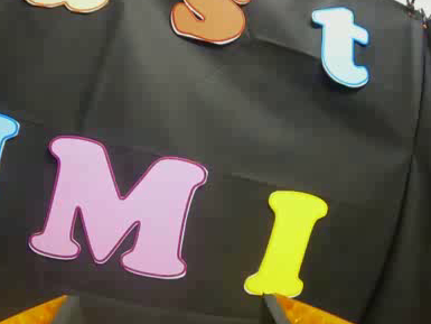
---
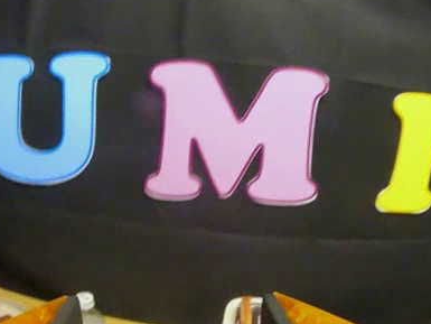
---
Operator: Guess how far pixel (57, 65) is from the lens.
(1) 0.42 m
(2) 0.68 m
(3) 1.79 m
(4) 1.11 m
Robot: (2)
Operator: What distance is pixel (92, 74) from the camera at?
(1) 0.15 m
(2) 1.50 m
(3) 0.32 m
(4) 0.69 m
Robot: (4)
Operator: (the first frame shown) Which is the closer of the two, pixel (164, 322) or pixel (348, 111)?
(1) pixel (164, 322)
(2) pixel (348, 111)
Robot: (1)
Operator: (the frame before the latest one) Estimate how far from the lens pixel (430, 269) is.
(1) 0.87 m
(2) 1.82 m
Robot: (1)
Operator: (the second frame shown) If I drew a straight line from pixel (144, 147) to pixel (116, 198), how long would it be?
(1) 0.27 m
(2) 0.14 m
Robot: (2)
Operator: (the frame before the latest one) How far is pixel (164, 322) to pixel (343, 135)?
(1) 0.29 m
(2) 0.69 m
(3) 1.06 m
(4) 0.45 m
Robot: (2)
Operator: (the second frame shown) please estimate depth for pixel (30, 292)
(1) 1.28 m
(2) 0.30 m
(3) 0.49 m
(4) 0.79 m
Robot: (4)
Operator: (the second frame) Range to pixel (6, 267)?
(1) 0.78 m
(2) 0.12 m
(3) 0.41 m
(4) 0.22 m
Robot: (1)
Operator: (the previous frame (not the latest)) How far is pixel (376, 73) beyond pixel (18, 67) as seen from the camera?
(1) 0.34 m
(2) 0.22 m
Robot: (2)
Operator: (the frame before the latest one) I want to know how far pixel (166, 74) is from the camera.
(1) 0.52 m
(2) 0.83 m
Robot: (2)
